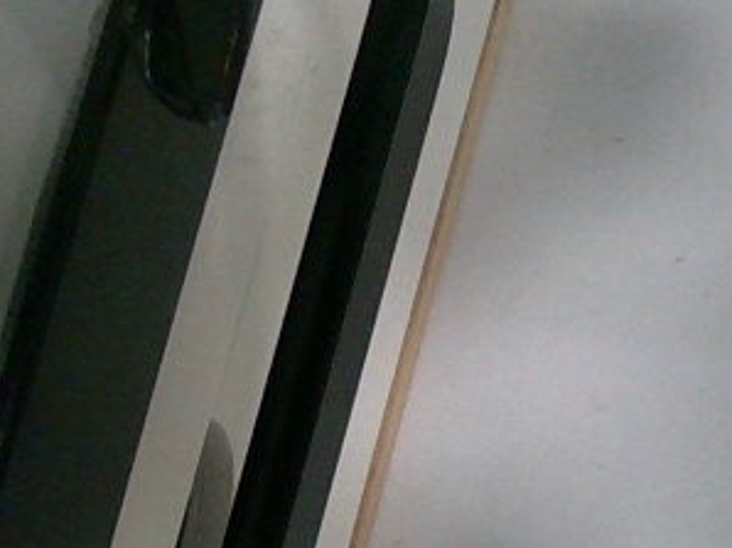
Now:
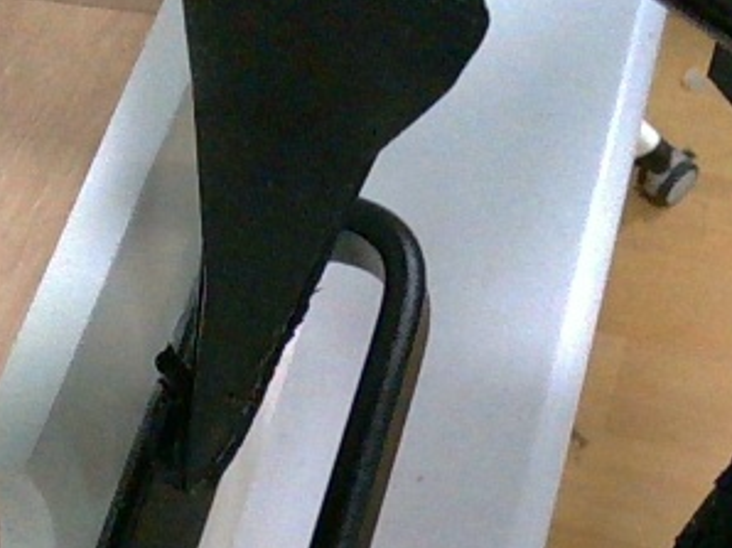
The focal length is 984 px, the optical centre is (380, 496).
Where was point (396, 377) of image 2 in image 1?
moved
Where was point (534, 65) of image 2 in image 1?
out of view
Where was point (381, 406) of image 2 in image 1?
moved
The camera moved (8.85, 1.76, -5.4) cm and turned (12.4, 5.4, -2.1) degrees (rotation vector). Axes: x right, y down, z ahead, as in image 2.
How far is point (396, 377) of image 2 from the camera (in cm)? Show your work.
Same point in image 1: it moved, so can't triangulate
Depth ≈ 12.1 cm
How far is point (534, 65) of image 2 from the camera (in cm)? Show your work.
Same point in image 1: out of view, so can't triangulate
Depth ≈ 36.9 cm
